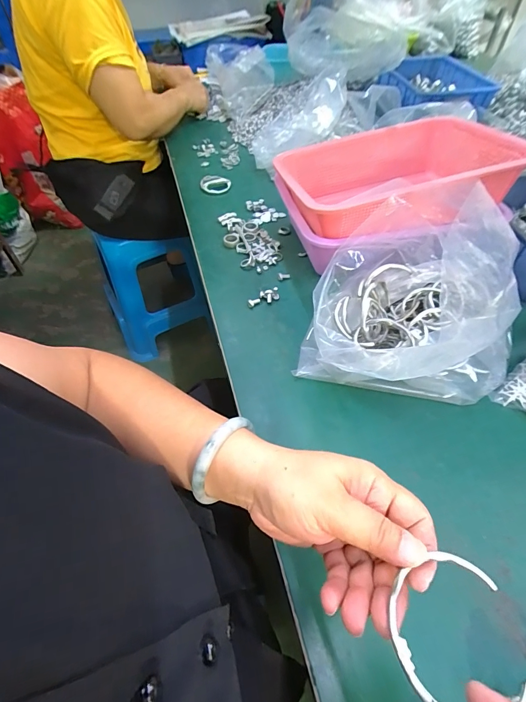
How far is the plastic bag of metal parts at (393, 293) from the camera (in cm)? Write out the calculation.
Opposite edges: (313, 296), (519, 296)
Real size ≈ 21.9 cm
Size in pixels = 519 - 313 = 206 px
Focal length ≈ 340 px
Depth = focal length · real size / size in pixels = 340 · 21.9 / 206 = 36.1 cm
